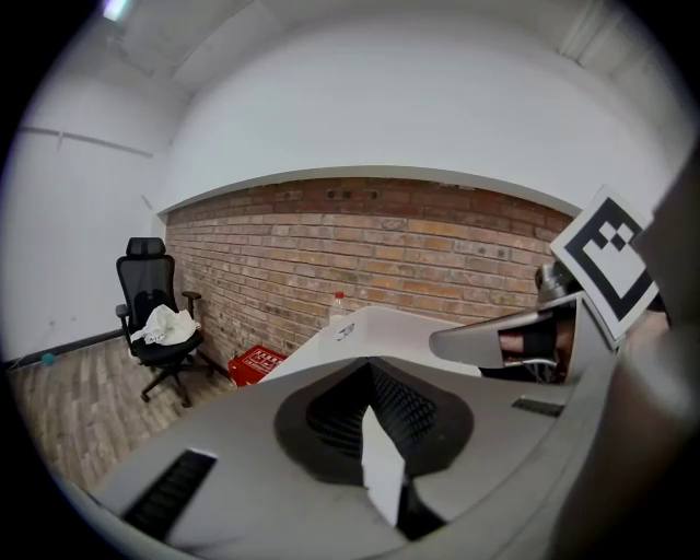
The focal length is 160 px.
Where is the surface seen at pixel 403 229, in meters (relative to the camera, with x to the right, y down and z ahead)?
(0.161, -0.178, 0.607)

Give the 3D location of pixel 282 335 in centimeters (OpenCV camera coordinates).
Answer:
(-41.3, 31.7, 79.5)

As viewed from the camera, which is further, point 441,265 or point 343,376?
point 441,265

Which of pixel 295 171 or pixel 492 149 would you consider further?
pixel 295 171

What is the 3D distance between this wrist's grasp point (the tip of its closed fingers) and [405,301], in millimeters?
547

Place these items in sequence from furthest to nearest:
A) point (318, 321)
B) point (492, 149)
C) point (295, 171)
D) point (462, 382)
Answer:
point (318, 321) > point (295, 171) > point (492, 149) > point (462, 382)

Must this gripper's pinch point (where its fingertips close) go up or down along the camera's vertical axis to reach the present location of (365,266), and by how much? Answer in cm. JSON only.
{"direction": "up", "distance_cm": 9.0}

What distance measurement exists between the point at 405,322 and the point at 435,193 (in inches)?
19.32

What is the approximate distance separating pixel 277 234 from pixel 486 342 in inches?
33.96

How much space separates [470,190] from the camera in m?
0.53

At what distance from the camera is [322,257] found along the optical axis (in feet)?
2.29

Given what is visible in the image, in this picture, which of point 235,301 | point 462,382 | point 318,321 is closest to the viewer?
point 462,382

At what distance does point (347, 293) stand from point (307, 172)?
517 mm

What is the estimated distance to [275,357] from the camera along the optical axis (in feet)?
2.49

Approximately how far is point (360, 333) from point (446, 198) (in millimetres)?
570

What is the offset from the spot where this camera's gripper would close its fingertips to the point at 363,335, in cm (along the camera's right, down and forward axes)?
(0.0, 11.3, 33.1)

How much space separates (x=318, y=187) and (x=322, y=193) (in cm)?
3.4

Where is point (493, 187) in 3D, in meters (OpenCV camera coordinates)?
(0.464, -0.308, 0.441)

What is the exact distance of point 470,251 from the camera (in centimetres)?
55.2

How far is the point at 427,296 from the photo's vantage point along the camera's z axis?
60.8 centimetres

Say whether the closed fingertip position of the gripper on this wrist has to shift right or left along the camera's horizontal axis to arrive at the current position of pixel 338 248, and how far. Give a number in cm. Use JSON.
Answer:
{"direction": "left", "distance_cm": 10.1}

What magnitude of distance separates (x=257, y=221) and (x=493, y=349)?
39.56 inches

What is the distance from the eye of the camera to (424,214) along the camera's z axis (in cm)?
58.1

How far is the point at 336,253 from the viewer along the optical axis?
68.2 centimetres

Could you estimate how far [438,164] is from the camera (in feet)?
1.40

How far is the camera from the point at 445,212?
1.840 feet
